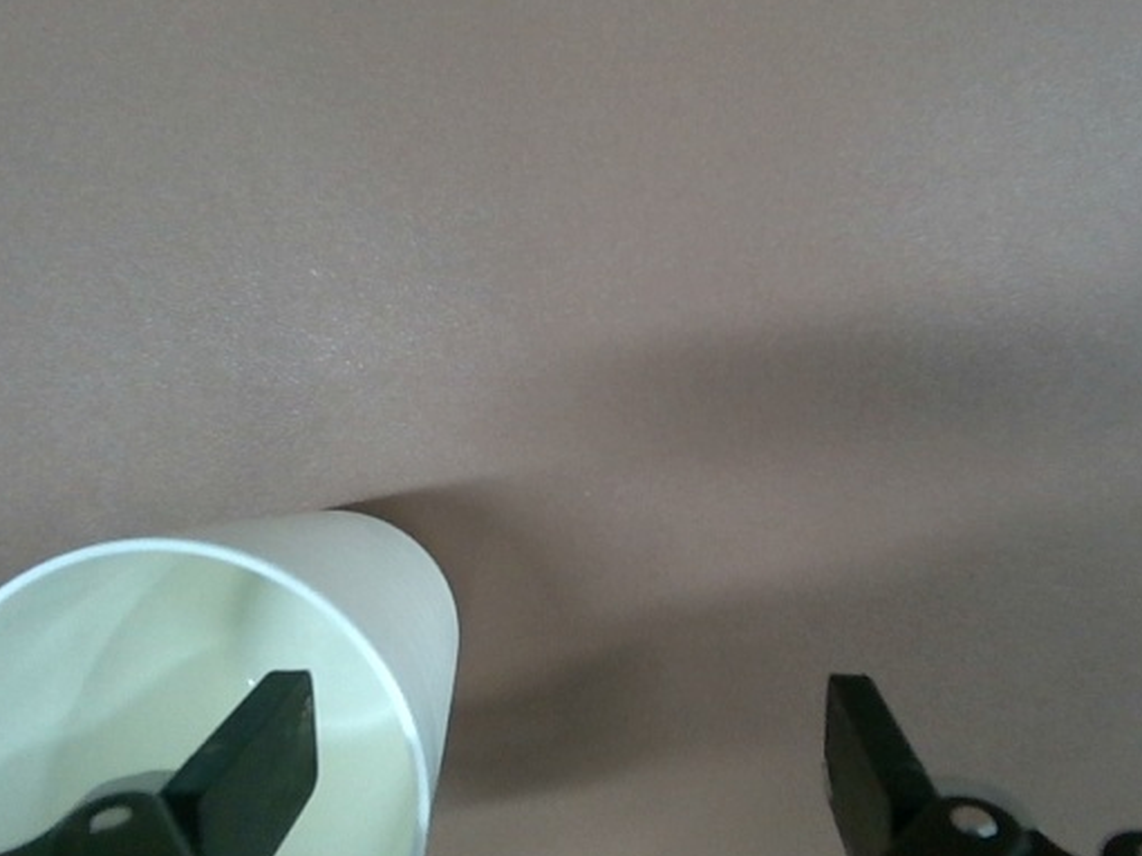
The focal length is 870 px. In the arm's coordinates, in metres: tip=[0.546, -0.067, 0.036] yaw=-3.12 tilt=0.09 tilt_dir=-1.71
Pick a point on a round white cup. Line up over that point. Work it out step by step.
Round white cup: at (104, 664)
Spot straight below the gripper: (580, 654)
Offset right in the image ≈ -0.088 m
Offset up in the image ≈ 0.013 m
Image right, in the arm's axes = (cos(yaw), sin(yaw)) = (cos(-3.12), sin(-3.12)) = (-1.000, -0.022)
Image up, in the arm's axes = (-sin(yaw), cos(yaw)) = (0.022, -1.000)
Move = offset right × image right + offset up × image up = -0.088 × (-1.000, -0.022) + 0.013 × (0.022, -1.000) = (0.088, -0.011) m
New position = tip + move = (0.546, -0.067) + (0.088, -0.011) = (0.634, -0.078) m
Length of the move = √(0.088² + (-0.011)²) = 0.089 m
Lined up to begin with (within 0.02 m)? 0.089 ≥ 0.02, so no
